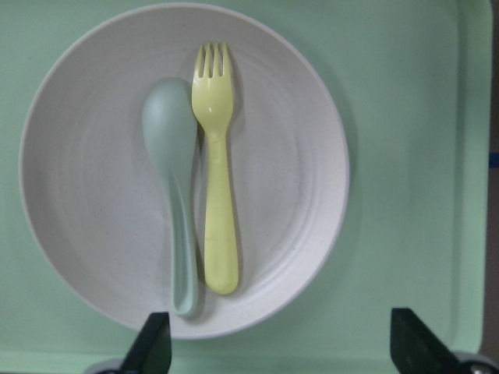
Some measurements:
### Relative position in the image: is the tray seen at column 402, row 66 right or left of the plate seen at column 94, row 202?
right

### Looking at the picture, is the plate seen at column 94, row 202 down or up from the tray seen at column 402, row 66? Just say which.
down

